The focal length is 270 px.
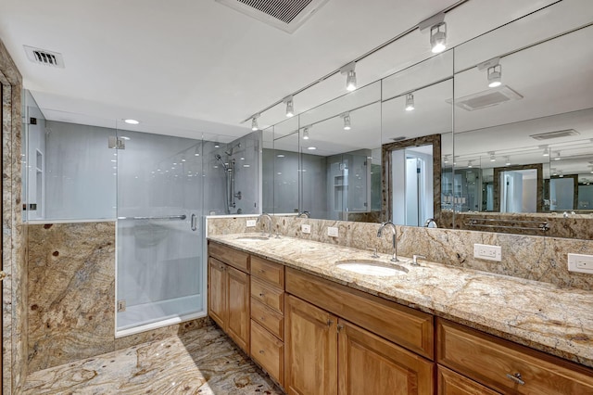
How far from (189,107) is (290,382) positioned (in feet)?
8.49

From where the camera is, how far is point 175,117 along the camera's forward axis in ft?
10.3

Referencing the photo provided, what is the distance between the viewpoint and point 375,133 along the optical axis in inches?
85.2

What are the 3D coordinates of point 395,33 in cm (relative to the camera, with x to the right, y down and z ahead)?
(56, -94, 157)

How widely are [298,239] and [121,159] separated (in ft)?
7.84

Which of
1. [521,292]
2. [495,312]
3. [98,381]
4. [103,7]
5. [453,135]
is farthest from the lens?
[98,381]

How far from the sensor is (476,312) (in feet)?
3.08

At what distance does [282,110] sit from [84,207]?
276 centimetres

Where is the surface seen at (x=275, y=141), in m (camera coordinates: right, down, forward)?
(-0.26, -0.69, 3.36)

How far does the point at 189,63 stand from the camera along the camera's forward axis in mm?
1940

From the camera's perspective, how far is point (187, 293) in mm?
3357

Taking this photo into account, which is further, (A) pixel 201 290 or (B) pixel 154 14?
(A) pixel 201 290

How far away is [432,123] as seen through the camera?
6.04ft

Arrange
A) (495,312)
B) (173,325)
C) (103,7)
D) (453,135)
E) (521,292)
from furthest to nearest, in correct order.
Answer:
(173,325)
(453,135)
(103,7)
(521,292)
(495,312)

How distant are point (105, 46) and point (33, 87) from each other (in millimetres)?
1141

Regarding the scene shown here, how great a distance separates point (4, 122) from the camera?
187 cm

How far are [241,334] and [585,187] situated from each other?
2.44 m

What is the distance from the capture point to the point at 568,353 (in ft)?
2.46

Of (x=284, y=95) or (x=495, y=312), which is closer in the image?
(x=495, y=312)

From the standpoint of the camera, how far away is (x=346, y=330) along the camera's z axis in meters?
1.40

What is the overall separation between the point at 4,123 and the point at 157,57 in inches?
44.8

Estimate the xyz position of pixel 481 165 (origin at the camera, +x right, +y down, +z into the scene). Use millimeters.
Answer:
(1106, -191, 1642)

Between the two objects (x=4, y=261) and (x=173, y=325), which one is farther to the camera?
(x=173, y=325)
